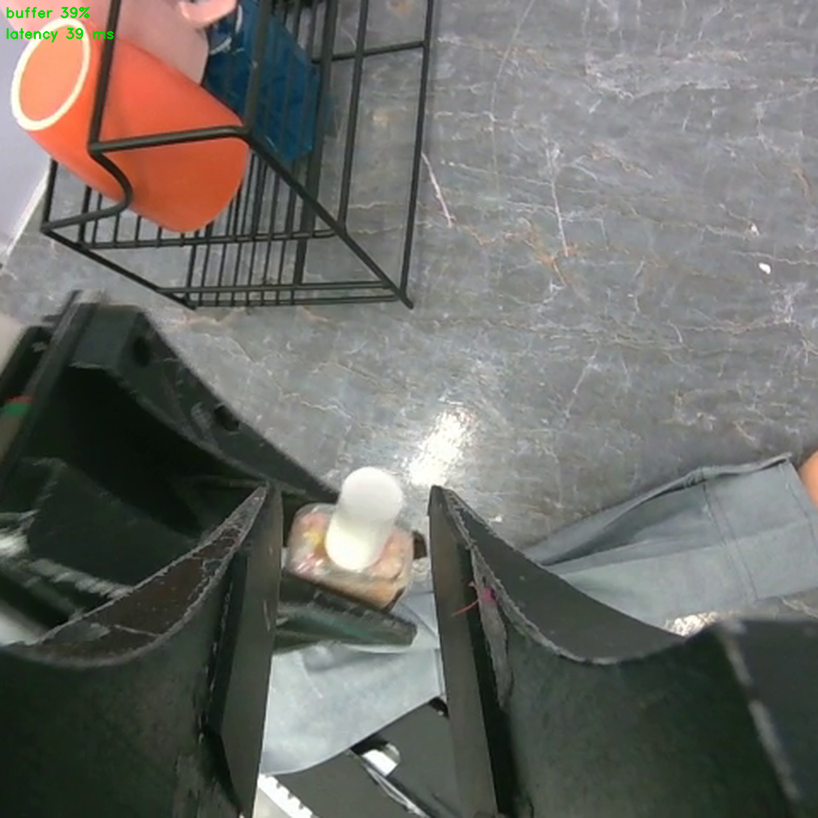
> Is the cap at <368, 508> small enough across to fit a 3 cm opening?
Yep.
